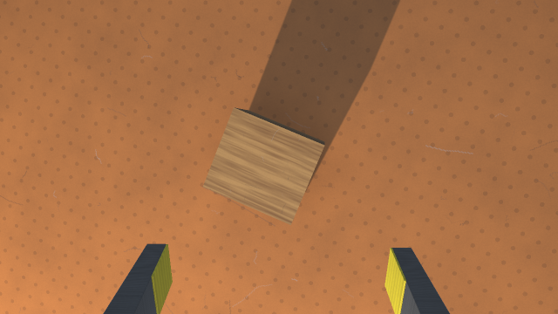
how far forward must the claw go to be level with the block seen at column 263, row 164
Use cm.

6.7 cm

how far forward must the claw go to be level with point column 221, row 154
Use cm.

7.1 cm

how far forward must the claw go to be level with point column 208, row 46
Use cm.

13.8 cm

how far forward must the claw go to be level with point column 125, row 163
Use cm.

11.9 cm

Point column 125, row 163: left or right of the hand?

left

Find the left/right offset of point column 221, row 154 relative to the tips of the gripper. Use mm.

left by 35 mm

